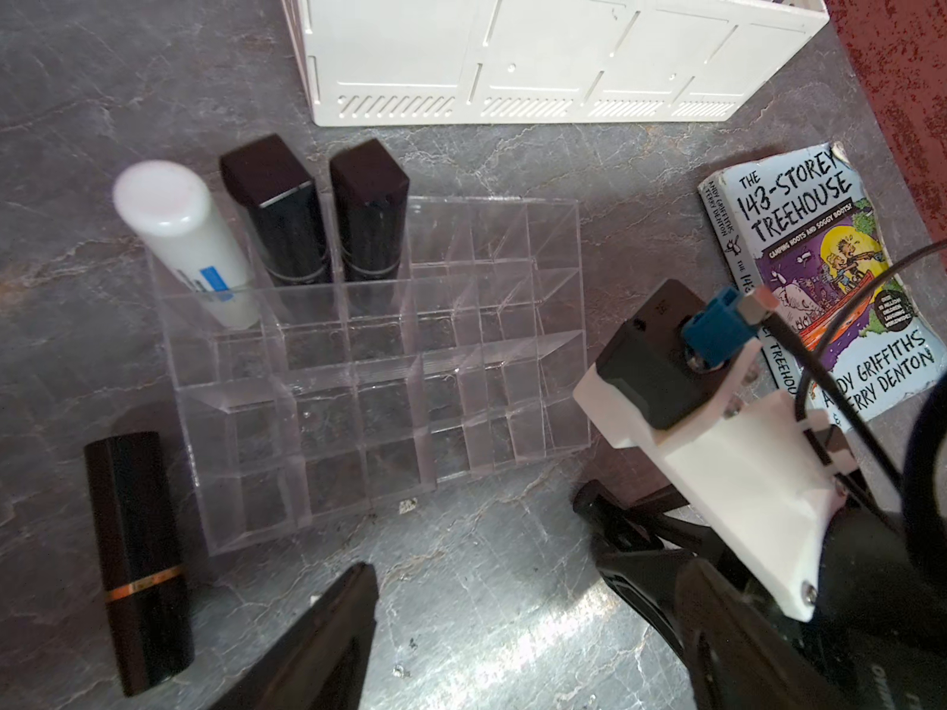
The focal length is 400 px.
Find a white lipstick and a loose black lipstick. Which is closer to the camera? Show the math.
White lipstick: at (183, 240), depth ≈ 9.9 cm
Loose black lipstick: at (136, 556), depth ≈ 13.5 cm
Depths: 9.9 < 13.5
Closer to the camera: white lipstick
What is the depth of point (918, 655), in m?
0.100
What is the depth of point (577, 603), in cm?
20.5
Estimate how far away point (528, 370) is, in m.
0.224
